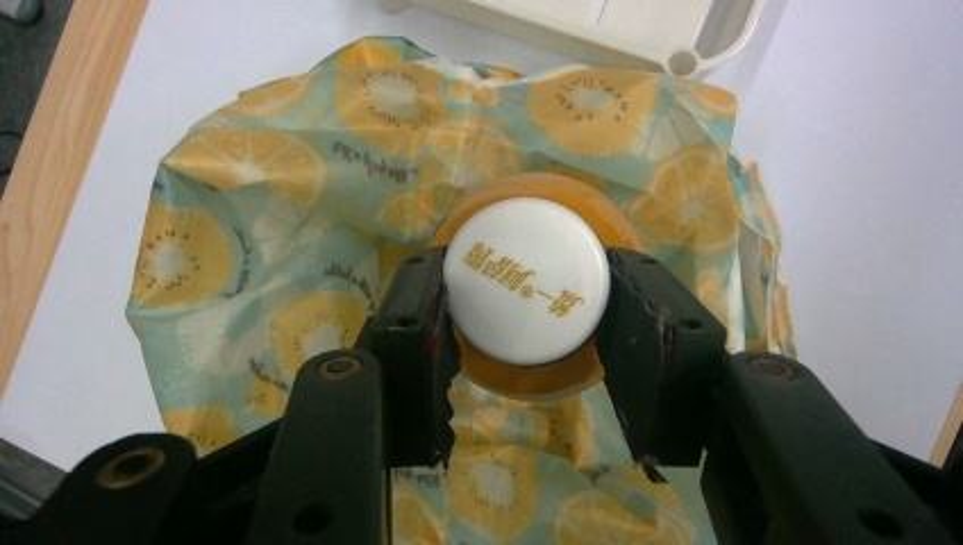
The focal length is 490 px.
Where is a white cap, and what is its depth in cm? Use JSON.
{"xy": [525, 264], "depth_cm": 9.4}
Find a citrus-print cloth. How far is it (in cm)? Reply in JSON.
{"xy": [312, 180], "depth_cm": 18.6}
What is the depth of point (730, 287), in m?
0.197
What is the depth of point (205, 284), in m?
0.196
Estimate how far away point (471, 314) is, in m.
0.096
